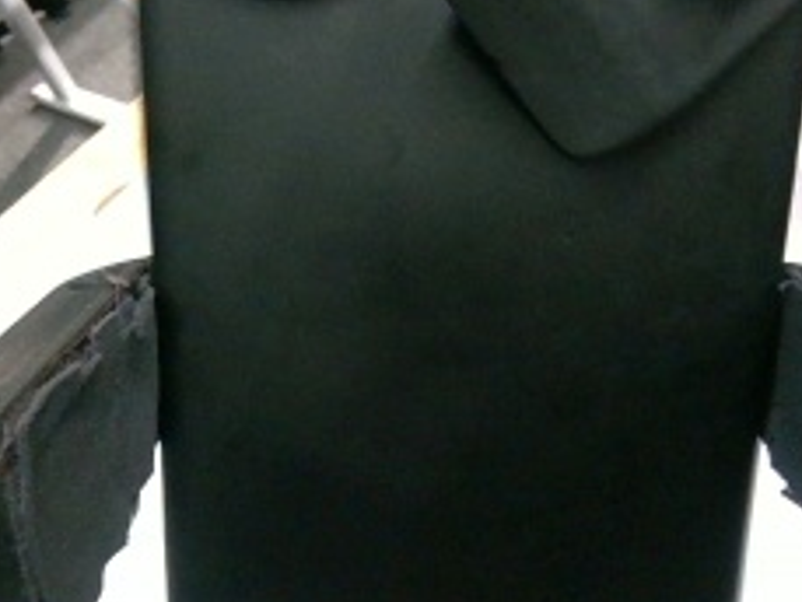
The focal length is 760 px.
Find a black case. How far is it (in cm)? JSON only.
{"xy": [471, 306], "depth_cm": 8.1}
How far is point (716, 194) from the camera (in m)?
0.079
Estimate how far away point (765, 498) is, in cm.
23.9
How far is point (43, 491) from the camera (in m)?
0.065
